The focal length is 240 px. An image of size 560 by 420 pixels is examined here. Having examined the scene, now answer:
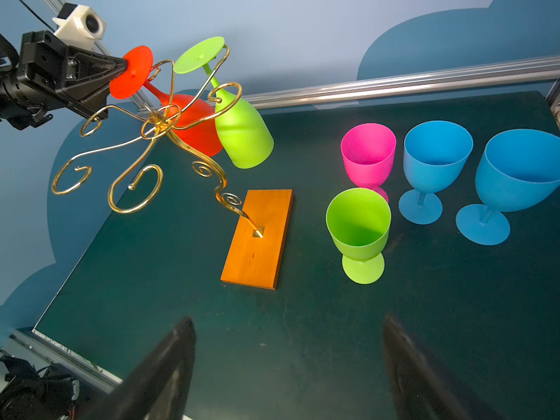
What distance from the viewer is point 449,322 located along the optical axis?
0.362 meters

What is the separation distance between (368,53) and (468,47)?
202 millimetres

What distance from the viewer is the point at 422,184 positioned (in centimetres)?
35.6

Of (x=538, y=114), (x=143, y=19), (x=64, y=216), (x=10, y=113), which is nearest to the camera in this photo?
(x=10, y=113)

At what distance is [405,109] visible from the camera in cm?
58.1

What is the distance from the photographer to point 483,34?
447 mm

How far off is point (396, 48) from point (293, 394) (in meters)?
0.673

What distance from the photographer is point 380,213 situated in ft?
1.079

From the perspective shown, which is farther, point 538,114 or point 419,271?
point 538,114

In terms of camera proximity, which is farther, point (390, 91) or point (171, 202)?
point (171, 202)

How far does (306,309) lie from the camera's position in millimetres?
440

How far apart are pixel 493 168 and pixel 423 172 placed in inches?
2.98

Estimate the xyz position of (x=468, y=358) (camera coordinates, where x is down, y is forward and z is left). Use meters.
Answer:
(0.192, 0.338, -0.261)

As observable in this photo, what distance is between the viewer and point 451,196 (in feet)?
1.467

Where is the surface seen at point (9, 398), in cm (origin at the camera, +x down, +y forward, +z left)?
(28.3, 41.3, 43.4)

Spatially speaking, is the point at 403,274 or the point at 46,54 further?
the point at 403,274

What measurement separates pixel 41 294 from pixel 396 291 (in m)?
0.931

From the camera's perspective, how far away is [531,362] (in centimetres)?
31.6

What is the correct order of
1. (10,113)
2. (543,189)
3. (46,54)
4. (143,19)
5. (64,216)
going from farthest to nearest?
(64,216) → (143,19) → (10,113) → (46,54) → (543,189)

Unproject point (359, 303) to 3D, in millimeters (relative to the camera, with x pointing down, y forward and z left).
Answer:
(148, 416, -137)

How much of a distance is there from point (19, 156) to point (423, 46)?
1.029 metres

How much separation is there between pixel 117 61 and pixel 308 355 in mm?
506

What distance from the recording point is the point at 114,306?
1.928ft
